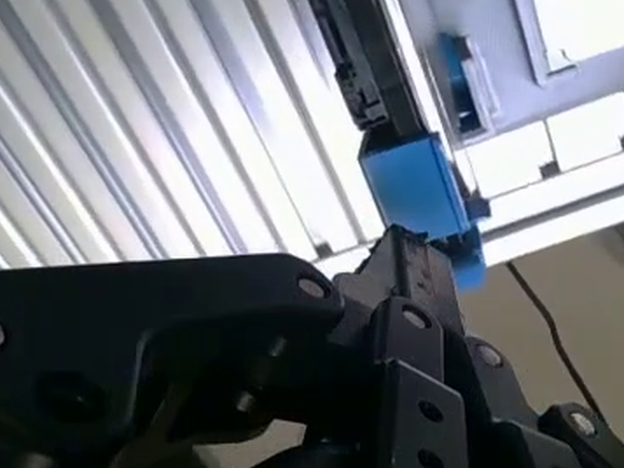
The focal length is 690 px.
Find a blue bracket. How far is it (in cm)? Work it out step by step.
Pixel: (413, 178)
Edges: (387, 147), (483, 275)
Apparent size = √((483 − 387)² + (275 − 147)²) = 160 px
Physical size ≈ 4.1 cm
Distance = focal length × physical size ÷ apparent size = 690 × 4.1 ÷ 160 = 17.7 cm
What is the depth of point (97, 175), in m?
0.33
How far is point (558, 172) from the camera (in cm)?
33.6
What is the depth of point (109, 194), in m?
0.34
